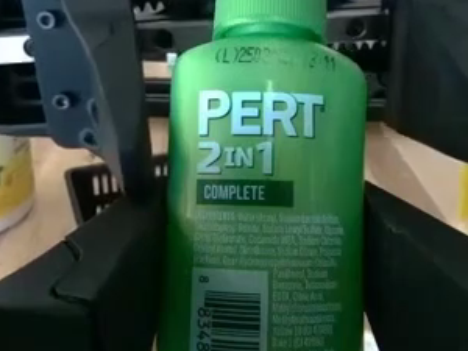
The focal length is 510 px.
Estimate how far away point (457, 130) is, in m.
0.105
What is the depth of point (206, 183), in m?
0.088
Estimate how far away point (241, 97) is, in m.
0.088
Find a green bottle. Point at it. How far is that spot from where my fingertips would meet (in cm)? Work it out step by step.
Where the fingertips would meet: at (259, 211), depth ≈ 11.0 cm
Green bottle: at (259, 337), depth ≈ 8.2 cm
Ahead = object depth - fingertip depth = 8.2 - 11.0 = -2.8 cm
Right of the fingertips ≈ -0.2 cm
Down from the fingertips ≈ 1.6 cm
Straight-line distance = √(ahead² + right² + down²) = √((-2.8)² + (-0.2)² + 1.6²) = 3.2 cm
